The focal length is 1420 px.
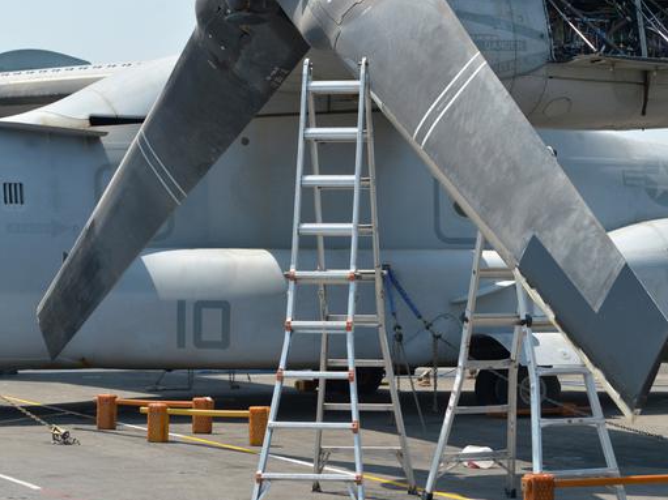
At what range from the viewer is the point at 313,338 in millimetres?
19028

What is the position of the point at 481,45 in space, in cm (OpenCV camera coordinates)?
(146, -203, 1401)

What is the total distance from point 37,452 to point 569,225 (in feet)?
22.7

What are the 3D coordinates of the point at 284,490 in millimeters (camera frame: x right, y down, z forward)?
(-427, 2074, 12268)

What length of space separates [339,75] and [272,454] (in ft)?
14.1

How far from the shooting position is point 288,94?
1808 centimetres

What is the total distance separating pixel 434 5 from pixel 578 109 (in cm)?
394

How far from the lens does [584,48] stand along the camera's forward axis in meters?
14.4

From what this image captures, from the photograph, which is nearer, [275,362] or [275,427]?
[275,427]

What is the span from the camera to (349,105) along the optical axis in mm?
18448

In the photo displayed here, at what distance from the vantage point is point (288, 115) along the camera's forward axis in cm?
1885

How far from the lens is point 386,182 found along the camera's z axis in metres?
19.5

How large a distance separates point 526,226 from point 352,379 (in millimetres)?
1753

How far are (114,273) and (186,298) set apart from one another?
9.37 feet

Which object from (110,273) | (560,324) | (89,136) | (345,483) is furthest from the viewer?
(89,136)

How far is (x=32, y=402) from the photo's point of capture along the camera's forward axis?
21.0 meters

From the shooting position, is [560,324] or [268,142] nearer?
[560,324]

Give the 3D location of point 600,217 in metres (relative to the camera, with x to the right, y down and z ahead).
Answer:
(3.89, -0.48, 20.56)

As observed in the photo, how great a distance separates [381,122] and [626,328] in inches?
378

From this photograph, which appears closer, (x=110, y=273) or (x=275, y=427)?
(x=275, y=427)

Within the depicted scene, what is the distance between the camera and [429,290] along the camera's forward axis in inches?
749

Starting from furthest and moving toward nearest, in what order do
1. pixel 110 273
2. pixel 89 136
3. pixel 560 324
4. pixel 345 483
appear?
pixel 89 136 > pixel 110 273 > pixel 345 483 > pixel 560 324

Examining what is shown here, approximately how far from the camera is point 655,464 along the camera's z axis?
46.9ft
